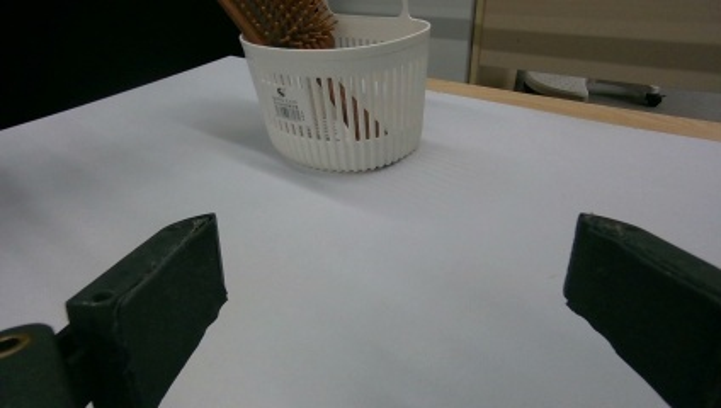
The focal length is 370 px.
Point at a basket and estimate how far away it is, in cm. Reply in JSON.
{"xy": [340, 94], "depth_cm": 26.6}
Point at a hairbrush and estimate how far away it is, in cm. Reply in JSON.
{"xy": [284, 21], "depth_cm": 30.1}
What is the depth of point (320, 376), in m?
0.171
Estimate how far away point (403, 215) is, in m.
0.263
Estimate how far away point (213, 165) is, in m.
0.339
